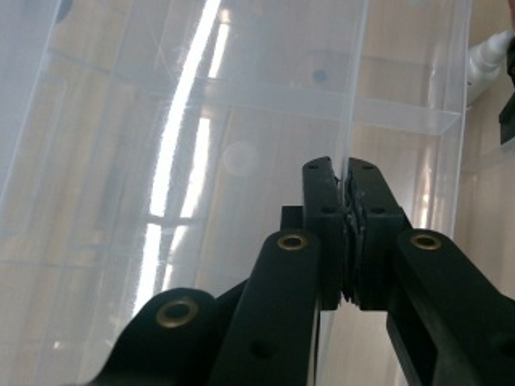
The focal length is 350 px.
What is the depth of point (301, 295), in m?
0.061
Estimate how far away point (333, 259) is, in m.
0.085
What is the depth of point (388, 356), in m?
0.281
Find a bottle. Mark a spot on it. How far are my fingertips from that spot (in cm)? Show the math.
Where the fingertips would meet: pixel (343, 199), depth ≈ 11.2 cm
Bottle: pixel (486, 53), depth ≈ 24.0 cm
Forward = object depth - fingertip depth = 24.0 - 11.2 = 12.8 cm
Right of the fingertips ≈ 11.1 cm
Down from the fingertips ≈ -9.9 cm
Total distance = √(forward² + right² + down²) = √(12.8² + 11.1² + (-9.9)²) = 19.6 cm
